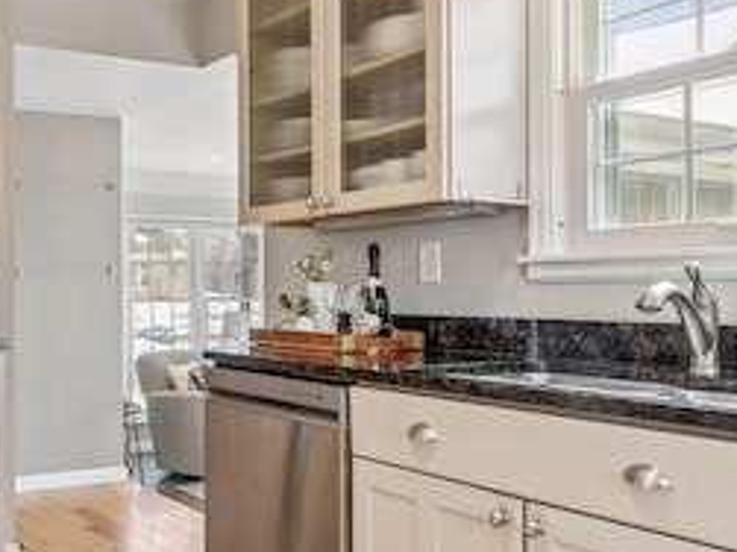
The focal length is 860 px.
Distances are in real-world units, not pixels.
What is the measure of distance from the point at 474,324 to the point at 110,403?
10.1 ft

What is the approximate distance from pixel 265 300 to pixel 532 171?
4.12 feet

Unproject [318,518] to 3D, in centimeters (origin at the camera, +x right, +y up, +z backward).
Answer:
(-13, -58, -210)

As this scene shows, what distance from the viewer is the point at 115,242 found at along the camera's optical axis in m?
5.16

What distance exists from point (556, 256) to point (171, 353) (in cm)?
397

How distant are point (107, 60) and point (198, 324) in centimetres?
373

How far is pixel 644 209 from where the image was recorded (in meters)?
2.41

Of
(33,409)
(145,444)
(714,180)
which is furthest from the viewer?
(145,444)

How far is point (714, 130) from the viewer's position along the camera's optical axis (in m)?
2.30

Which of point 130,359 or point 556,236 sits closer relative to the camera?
point 556,236

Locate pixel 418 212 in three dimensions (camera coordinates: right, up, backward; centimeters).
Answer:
(12, 18, -264)

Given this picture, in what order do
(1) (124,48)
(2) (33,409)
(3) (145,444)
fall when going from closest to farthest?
(1) (124,48)
(2) (33,409)
(3) (145,444)

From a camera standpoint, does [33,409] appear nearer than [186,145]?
Yes

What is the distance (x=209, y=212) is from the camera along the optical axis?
7198 mm

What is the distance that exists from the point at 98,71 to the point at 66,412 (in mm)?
2037

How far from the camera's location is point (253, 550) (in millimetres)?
2291

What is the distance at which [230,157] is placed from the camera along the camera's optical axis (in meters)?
6.76

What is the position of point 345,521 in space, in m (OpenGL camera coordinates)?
(-0.07, -0.57, -2.05)

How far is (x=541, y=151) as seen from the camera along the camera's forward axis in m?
2.51

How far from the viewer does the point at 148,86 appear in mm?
4379

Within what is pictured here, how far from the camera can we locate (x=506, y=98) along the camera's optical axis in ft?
8.18

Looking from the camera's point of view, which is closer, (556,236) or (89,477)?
(556,236)

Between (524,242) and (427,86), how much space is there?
0.50m
